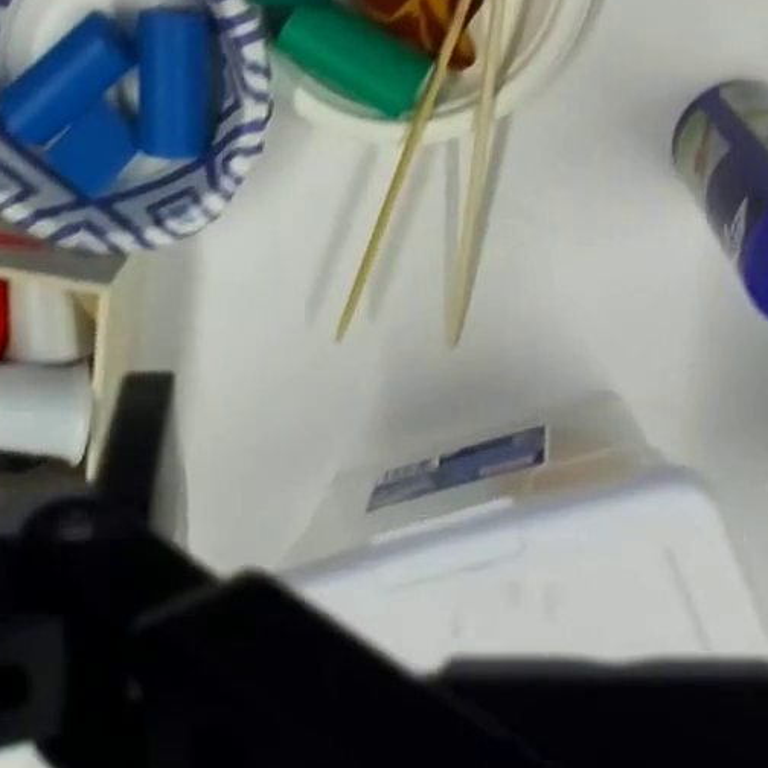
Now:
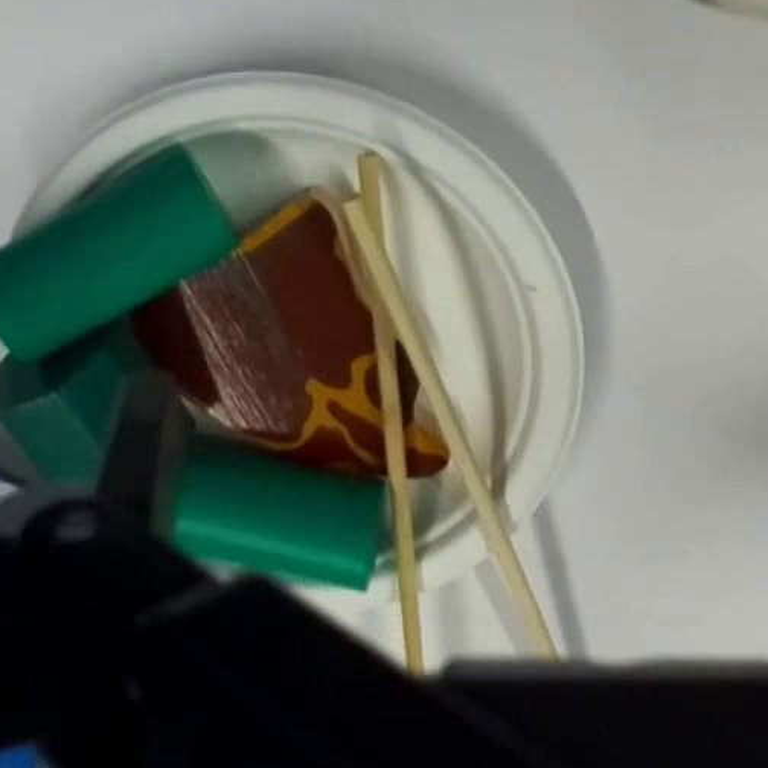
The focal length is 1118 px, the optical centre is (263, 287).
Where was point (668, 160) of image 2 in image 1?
out of view
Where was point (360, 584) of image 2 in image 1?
[391, 116]
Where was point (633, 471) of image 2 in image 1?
[568, 119]
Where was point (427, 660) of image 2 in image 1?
[390, 202]
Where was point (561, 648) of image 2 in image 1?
[474, 221]
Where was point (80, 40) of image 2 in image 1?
out of view
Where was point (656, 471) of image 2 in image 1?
[580, 124]
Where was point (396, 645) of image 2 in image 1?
[378, 184]
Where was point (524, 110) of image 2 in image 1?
out of view
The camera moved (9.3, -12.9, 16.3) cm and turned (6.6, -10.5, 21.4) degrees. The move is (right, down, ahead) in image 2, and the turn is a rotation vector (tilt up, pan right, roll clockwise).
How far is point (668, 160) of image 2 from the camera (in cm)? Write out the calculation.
In image 1: out of view, so can't triangulate
Depth by eye: about 27.3 cm
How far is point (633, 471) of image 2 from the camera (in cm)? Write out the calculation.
In image 1: (568, 119)
Lens distortion: small
Corrected for the turn = (568, 119) rotated by (-6.6, 10.5, -21.4) degrees = (726, 97)
Disparity in y = 97 - 471 = -374 px
Pixels from centre = 97 - 287 = -190 px
Depth = (focal length * move down - pixels from centre * move ahead) / disparity = (1118 * (-12.9) - (-190) * 16.3) / (-374) = (-14422.2 - (-3097)) / (-374) = -11325.2 / (-374) = 30.3 cm
